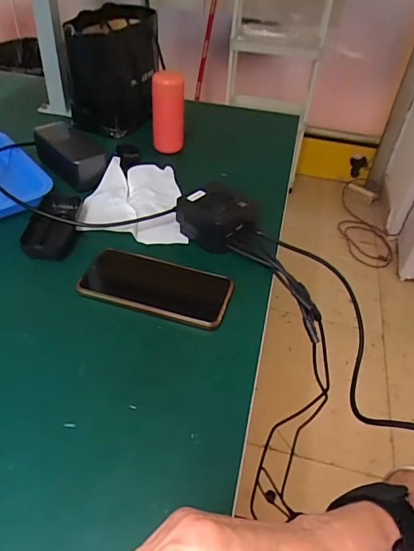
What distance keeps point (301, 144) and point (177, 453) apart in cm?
224.0

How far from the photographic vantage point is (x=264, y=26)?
194.9 cm

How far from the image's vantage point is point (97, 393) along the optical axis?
0.403m

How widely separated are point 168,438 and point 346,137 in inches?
96.68

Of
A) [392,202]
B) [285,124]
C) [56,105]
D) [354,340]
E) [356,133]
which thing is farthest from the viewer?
[356,133]

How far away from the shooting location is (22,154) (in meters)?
0.649

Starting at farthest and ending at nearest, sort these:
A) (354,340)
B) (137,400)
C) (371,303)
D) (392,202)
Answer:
(392,202) > (371,303) > (354,340) > (137,400)

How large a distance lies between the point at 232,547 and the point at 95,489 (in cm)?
18.2

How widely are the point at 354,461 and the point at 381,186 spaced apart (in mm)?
1626

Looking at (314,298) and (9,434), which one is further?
(314,298)

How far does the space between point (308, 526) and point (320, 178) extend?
240.1 cm

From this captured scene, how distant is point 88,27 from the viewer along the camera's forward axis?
0.720 meters

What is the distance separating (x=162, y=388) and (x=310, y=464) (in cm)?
91.8

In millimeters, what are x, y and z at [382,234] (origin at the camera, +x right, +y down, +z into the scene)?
(826, -193, 2065)

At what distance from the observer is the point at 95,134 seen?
77.9 centimetres

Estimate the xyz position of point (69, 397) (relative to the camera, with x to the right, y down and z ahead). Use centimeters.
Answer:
(-12.5, 11.1, 39.8)

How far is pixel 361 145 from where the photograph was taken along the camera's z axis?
8.381ft

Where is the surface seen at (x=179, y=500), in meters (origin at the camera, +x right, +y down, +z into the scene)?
(-0.021, 0.171, 0.333)

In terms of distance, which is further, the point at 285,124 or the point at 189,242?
the point at 285,124

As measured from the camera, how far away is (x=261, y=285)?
0.514m

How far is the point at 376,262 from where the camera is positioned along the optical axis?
6.378ft

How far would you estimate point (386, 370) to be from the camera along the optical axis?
1447mm
